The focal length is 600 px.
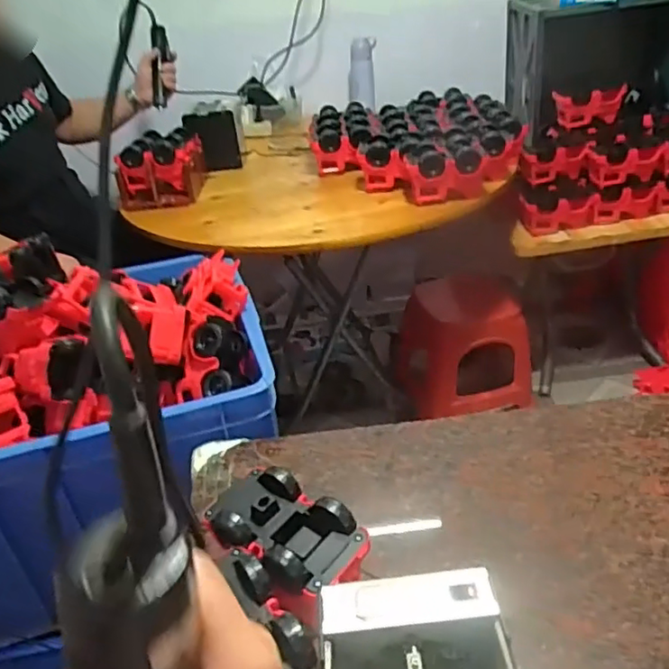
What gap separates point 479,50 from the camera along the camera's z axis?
1.911 meters

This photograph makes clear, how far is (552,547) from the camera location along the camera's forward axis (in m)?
0.613

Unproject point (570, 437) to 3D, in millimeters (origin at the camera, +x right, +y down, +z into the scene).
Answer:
(290, 127, 743)

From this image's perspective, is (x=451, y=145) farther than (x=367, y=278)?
No

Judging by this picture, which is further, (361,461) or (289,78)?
(289,78)

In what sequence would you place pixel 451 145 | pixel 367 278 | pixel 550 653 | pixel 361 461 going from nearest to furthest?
pixel 550 653 → pixel 361 461 → pixel 451 145 → pixel 367 278

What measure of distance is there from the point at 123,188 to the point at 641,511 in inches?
46.45

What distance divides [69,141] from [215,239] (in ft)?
2.264

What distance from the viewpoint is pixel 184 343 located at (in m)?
0.851

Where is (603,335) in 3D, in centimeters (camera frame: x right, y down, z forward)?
(90.1, 0.5, 202.2)

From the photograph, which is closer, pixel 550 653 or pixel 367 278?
pixel 550 653

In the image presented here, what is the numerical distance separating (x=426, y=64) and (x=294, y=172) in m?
0.692

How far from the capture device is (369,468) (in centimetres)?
73.7

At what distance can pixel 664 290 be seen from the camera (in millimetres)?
1809

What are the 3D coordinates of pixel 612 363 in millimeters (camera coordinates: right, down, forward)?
(917, 97, 1991)

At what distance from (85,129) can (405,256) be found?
1.222 m

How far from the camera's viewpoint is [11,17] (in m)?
1.300

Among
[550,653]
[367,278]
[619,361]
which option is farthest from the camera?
[367,278]

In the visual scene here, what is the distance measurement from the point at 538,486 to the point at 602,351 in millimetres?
1514

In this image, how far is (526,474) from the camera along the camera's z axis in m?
0.700

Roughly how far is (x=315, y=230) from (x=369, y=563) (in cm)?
71.1

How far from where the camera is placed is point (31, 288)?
86.8 centimetres

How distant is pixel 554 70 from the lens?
1.632 metres
